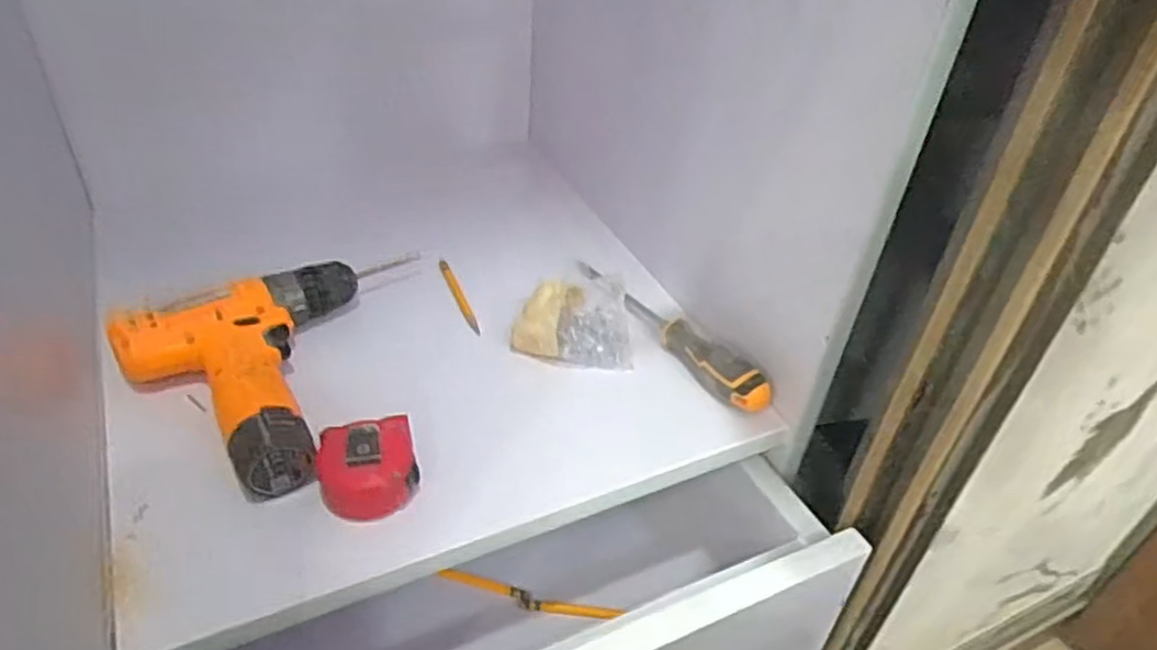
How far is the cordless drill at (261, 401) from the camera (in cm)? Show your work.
Edge pixels: (106, 335), (416, 256)
Real size ≈ 25.0 cm
Size in the image = √((416 − 106)² + (335 − 256)²) = 320 px
Focal length ≈ 780 px
Distance = focal length × real size ÷ size in the image = 780 × 25.0 ÷ 320 = 60.9 cm
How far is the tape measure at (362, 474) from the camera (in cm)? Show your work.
Edge pixels: (368, 419), (368, 521)
Real size ≈ 6.8 cm
Size in the image = 521 − 419 = 102 px
Distance = focal length × real size ÷ size in the image = 780 × 6.8 ÷ 102 = 52.0 cm
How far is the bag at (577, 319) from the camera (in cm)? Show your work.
Edge pixels: (510, 327), (629, 327)
Real size ≈ 10.1 cm
Size in the image = 629 − 510 = 119 px
Distance = focal length × real size ÷ size in the image = 780 × 10.1 ÷ 119 = 66.2 cm
